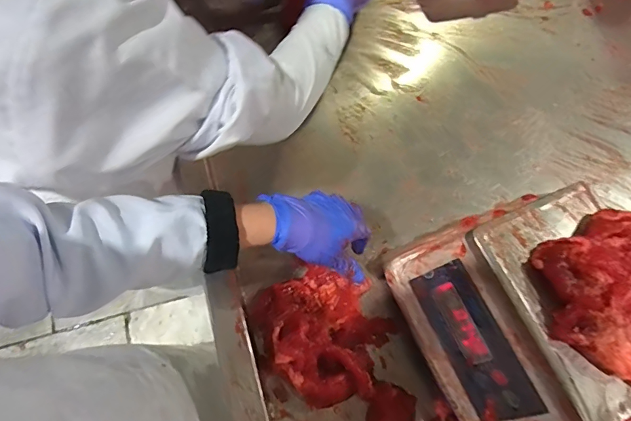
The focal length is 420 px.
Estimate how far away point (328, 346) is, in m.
0.489
